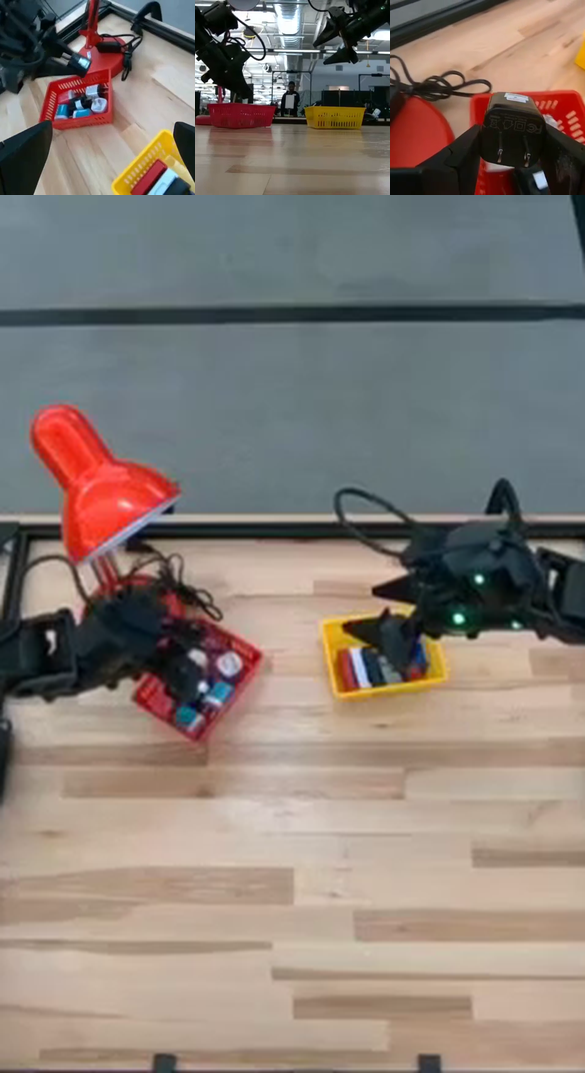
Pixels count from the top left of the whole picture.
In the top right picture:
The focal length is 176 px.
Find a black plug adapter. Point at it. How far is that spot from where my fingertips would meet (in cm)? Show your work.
Where the fingertips would meet: at (510, 129), depth ≈ 11.0 cm
Black plug adapter: at (513, 128), depth ≈ 8.9 cm
Forward = object depth - fingertip depth = 8.9 - 11.0 = -2.1 cm
Right of the fingertips ≈ 0.0 cm
Down from the fingertips ≈ -0.4 cm
Straight-line distance = √(forward² + right² + down²) = √((-2.1)² + 0.0² + (-0.4)²) = 2.1 cm
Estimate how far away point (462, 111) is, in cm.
22.0
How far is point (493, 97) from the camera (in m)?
0.11
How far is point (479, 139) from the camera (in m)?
0.09
